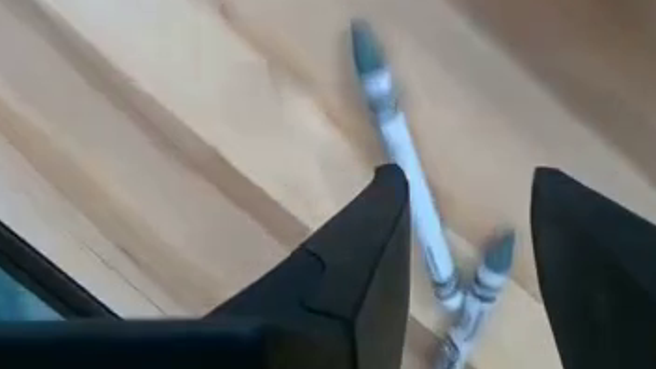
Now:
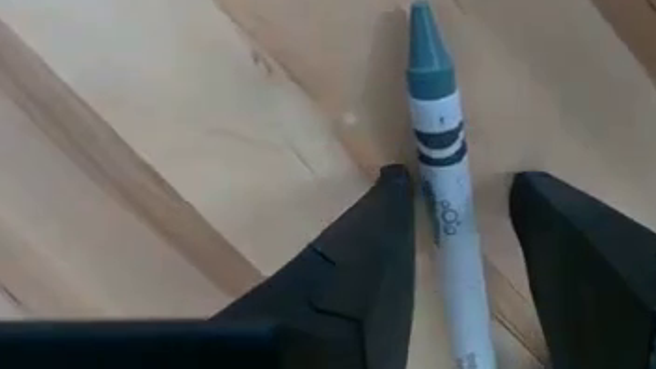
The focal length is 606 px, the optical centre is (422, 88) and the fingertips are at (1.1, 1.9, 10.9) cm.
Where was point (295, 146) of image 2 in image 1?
[303, 125]
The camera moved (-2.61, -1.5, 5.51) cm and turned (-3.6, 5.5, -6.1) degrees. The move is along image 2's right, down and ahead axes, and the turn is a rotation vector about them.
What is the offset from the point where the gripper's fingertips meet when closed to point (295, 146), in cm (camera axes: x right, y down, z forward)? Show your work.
Same point in image 1: (303, 125)
Lens distortion: small
Corrected for the turn = (303, 125) rotated by (3.6, -5.5, 6.1) degrees = (240, 71)
Parallax in y = 71 − 146 = -75 px
Pixels from centre = 71 − 88 = -17 px
Depth = (focal length × move down − pixels from centre × move ahead) / parallax = (606 × (-1.5) − (-17) × 5.51) / (-75) = (-909 − (-93.67)) / (-75) = -815.33 / (-75) = 10.9 cm
Right of the camera = (x − centre x) × depth / focal length = (295 − 422) × 10.9 / 606 = -2.3 cm
Down from the camera = (y − centre y) × depth / focal length = (146 − 88) × 10.9 / 606 = 1.0 cm
Offset = (right, down, depth) − fingertips = (-2.3, 1.0, 10.9) − (1.1, 1.9, 10.9) = (-3.4, -0.9, 0.0) cm
Between the fingers? maybe
